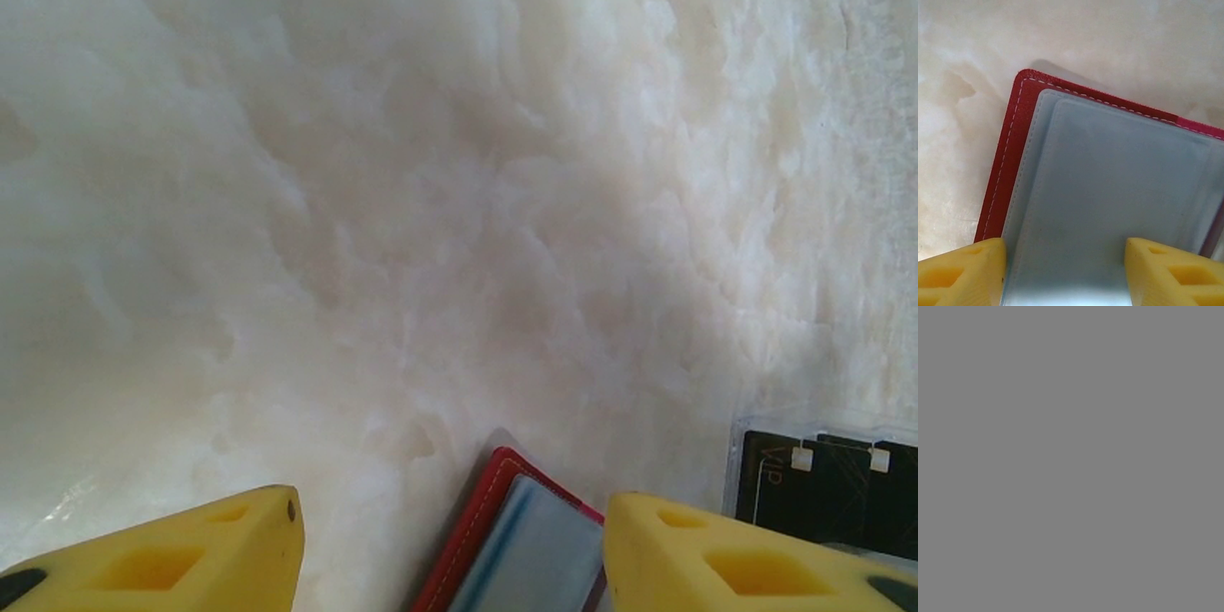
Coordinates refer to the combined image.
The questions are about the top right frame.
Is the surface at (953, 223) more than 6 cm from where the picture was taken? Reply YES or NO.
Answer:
YES.
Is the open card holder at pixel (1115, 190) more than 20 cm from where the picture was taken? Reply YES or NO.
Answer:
NO.
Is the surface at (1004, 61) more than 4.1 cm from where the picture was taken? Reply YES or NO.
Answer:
YES.
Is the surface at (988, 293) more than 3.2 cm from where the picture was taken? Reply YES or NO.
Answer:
YES.
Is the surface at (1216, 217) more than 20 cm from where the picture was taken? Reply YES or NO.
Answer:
NO.
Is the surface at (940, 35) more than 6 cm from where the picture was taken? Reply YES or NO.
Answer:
YES.
